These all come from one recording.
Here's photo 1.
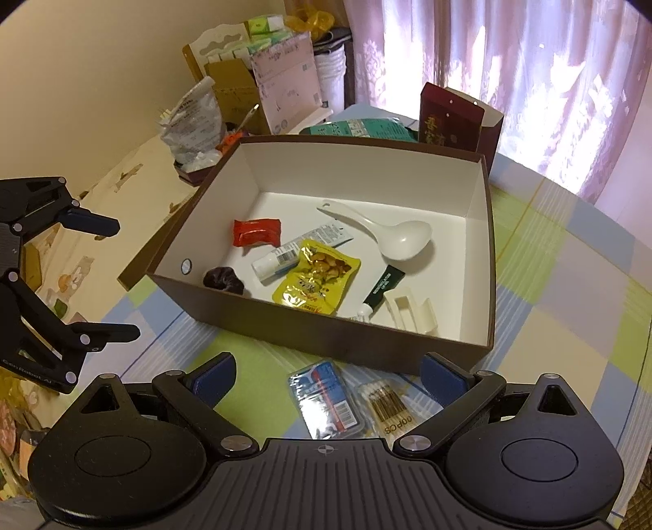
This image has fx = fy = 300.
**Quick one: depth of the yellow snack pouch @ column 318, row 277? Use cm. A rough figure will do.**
38

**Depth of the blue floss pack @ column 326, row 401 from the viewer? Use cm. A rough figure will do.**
29

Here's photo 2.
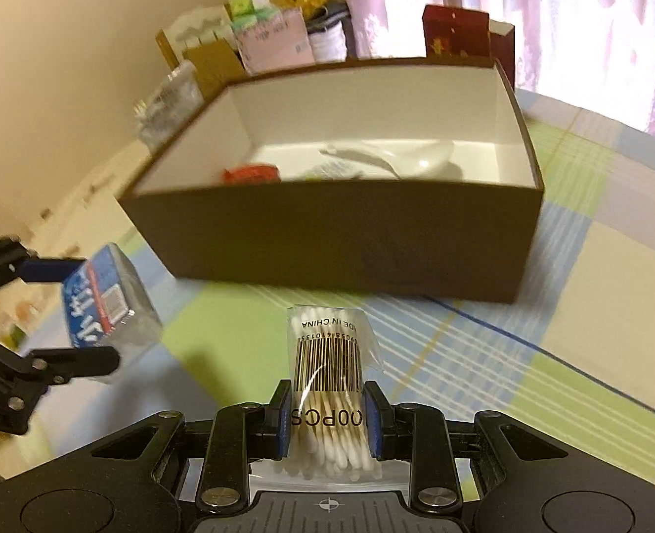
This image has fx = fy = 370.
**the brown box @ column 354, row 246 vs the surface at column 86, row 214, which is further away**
surface at column 86, row 214

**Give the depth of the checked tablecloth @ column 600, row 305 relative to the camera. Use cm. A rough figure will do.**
25

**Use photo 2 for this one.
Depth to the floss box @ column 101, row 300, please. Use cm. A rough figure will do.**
19

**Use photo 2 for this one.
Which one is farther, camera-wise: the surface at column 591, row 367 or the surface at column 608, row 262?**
surface at column 608, row 262

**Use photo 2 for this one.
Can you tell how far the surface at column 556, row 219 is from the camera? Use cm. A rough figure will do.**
32

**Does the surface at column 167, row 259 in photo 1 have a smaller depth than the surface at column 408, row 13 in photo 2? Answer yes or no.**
Yes.

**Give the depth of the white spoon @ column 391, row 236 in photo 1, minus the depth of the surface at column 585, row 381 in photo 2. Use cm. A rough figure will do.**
18

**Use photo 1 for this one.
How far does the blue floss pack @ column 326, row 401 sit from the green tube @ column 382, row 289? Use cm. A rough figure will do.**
15

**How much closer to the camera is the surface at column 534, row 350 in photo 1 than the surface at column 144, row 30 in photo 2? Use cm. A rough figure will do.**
101

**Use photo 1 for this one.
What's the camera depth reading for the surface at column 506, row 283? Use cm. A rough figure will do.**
35

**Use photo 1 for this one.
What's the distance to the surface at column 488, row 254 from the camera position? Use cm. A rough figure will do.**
26

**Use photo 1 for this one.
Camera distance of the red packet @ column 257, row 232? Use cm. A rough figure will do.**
42

